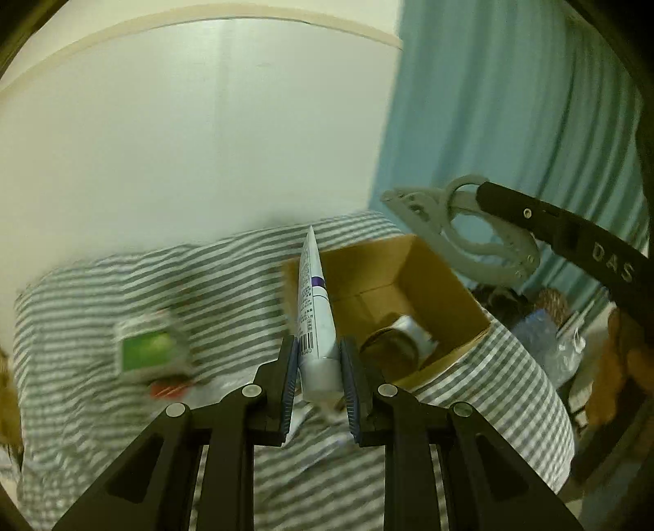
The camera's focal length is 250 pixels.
Find a white tube and give the pixel. Answer NOT_FOUND if you can't see it. (315,311)
Locate a green packet with one point. Answer NOT_FOUND if you can't see it. (151,347)
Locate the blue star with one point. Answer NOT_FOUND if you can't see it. NOT_FOUND
Locate a cardboard box and estimate the distance from the camera (inches). Answer NOT_FOUND if you can't see it. (429,286), 14.1 in
What's the length of the vector from point (155,448) to point (167,388)? about 10.3 in
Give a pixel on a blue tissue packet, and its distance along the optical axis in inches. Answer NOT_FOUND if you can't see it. NOT_FOUND
